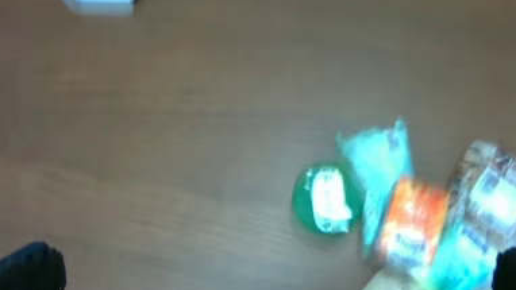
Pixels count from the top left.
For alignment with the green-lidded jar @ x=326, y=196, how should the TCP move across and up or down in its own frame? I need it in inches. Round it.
In the tool frame, pointing the fingers straight at the green-lidded jar @ x=326, y=196 calls for a shift of 1 in right and 7 in down.

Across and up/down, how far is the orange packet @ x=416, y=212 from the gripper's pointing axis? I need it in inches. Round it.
To line the gripper up with the orange packet @ x=416, y=212 in its own frame, it should move 5 in right and 7 in down.

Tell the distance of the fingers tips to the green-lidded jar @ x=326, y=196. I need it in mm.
Right now, the green-lidded jar @ x=326, y=196 is 315 mm from the gripper tips.

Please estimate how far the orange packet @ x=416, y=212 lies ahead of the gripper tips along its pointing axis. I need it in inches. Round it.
The gripper's remaining advance to be level with the orange packet @ x=416, y=212 is 10 in.

